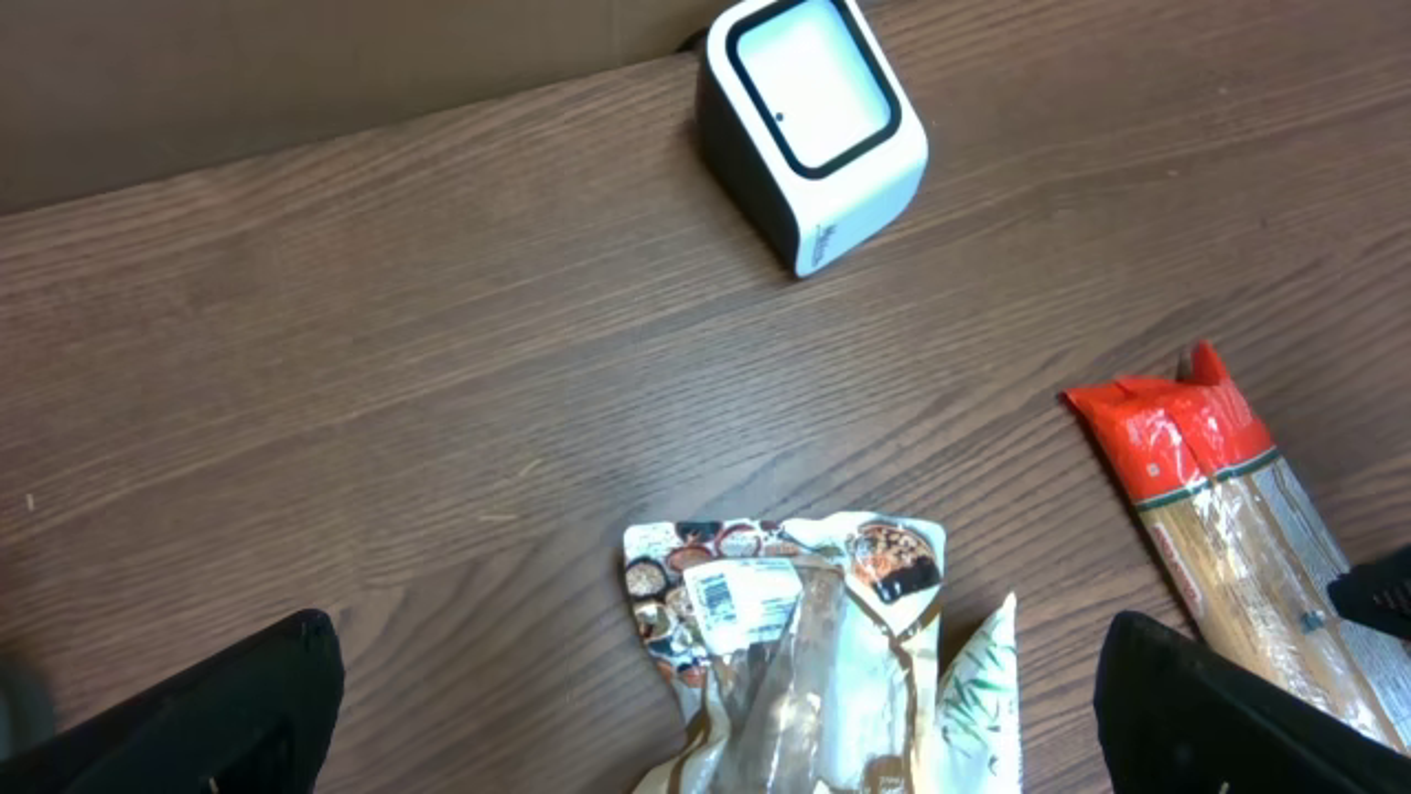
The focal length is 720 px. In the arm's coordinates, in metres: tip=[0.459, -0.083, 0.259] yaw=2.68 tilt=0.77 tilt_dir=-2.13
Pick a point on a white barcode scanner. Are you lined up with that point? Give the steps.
White barcode scanner: pixel (805, 117)
Spot straight below the gripper: (650, 636)
Gap right in the picture ≈ 0.064 m
Gap up in the picture ≈ 0.242 m
Picture right, in the arm's axes = (cos(yaw), sin(yaw)) = (cos(2.68), sin(2.68)) = (-0.895, 0.445)
Picture up, in the arm's axes = (-sin(yaw), cos(yaw)) = (-0.445, -0.895)
Move = gap right * picture right + gap up * picture up = 0.064 * (-0.895, 0.445) + 0.242 * (-0.445, -0.895) = (-0.165, -0.188) m
New position = tip + move = (0.459, -0.083) + (-0.165, -0.188) = (0.294, -0.271) m
Length of the move = sqrt((-0.165)^2 + (-0.188)^2) = 0.250 m
Lined up (within 0.02 m)? 0.250 >= 0.02, so no
